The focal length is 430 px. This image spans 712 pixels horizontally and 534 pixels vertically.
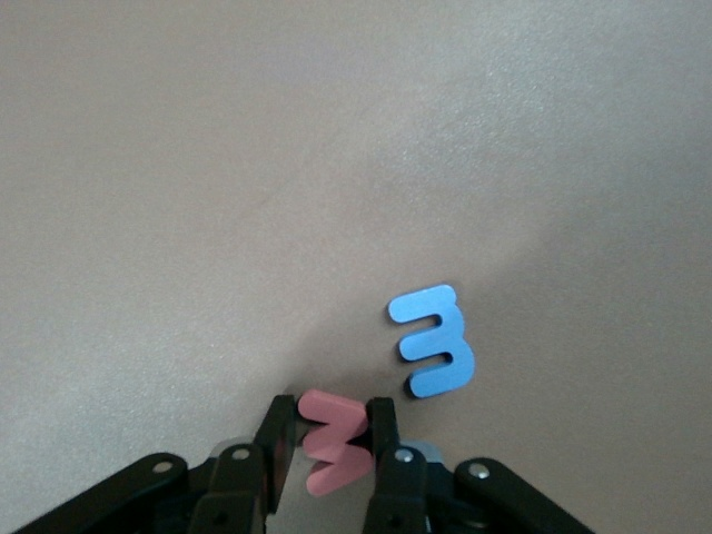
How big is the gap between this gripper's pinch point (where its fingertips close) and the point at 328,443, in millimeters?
14

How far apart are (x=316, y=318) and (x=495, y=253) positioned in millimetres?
70

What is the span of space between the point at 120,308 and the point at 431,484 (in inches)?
4.89

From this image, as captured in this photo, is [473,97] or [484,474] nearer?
[484,474]

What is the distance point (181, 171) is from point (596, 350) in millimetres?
166

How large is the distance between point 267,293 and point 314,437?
54 mm

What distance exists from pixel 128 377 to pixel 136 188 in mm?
70

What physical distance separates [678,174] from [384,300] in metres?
0.117

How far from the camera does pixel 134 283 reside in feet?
0.521

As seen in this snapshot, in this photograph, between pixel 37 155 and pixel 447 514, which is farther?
pixel 37 155

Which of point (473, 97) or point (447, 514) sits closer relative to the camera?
point (447, 514)

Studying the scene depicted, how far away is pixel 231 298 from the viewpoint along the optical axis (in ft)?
0.520

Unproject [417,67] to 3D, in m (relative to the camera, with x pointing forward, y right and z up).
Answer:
(0.158, 0.021, 0.075)

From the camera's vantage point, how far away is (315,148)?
0.158 m

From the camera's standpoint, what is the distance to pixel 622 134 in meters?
0.157

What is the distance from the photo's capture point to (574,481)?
157mm

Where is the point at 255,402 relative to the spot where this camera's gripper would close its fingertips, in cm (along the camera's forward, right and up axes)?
(-0.6, -2.8, 1.4)

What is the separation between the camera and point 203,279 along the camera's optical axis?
158 mm

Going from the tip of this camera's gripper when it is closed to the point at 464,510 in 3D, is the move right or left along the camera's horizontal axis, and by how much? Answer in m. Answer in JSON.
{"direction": "right", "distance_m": 0.036}

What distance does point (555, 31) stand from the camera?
15.7 cm

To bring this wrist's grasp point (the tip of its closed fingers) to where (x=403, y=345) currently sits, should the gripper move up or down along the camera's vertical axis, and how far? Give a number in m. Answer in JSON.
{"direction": "up", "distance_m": 0.037}

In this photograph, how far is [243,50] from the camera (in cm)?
15.9

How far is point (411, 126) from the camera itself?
0.158 m

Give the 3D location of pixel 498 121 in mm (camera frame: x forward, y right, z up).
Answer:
(157, 51, 55)

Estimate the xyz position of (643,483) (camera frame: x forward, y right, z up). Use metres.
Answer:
(0.156, 0.104, -0.077)
